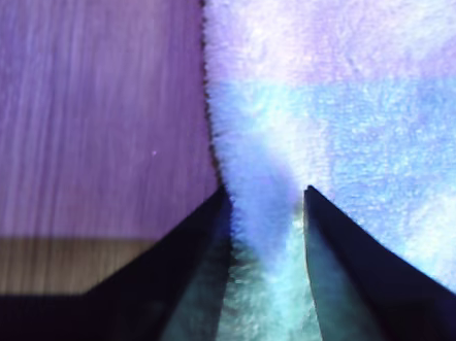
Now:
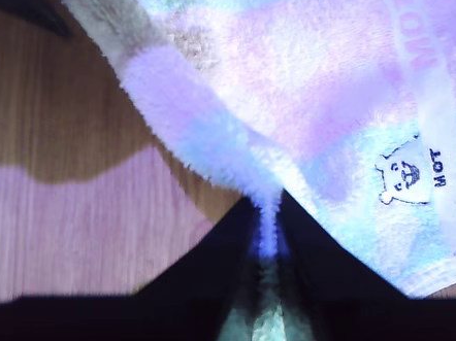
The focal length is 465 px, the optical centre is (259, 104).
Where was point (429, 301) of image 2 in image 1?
on the gripper
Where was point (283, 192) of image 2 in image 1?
on the gripper
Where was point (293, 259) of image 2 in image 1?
on the gripper
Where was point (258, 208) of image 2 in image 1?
on the gripper
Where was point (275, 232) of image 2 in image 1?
on the gripper
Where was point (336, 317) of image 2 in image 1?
on the gripper
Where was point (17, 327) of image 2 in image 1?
on the gripper
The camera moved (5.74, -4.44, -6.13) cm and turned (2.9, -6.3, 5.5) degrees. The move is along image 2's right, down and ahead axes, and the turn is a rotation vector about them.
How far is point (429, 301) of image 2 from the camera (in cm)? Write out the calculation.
In image 1: it moves with the camera, so can't triangulate
Estimated depth ≈ 5.7 cm
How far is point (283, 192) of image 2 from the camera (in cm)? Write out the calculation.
In image 1: it moves with the camera, so can't triangulate
Estimated depth ≈ 12.6 cm
